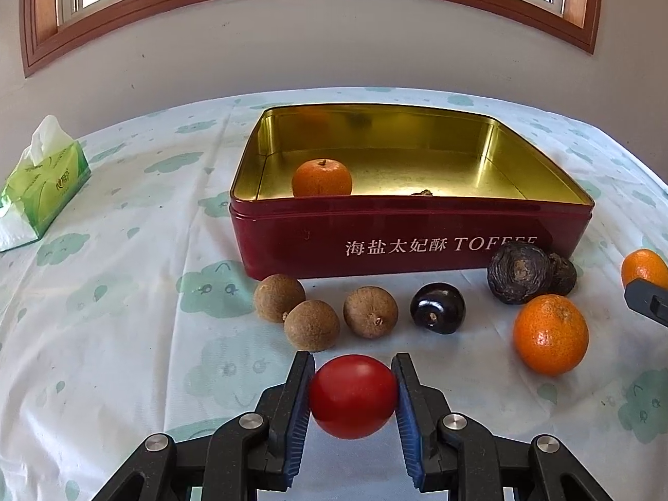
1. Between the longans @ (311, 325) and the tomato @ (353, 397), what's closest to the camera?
The tomato
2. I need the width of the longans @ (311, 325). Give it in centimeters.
2.5 centimeters
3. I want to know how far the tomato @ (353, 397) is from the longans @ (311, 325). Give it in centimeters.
4.6 centimeters
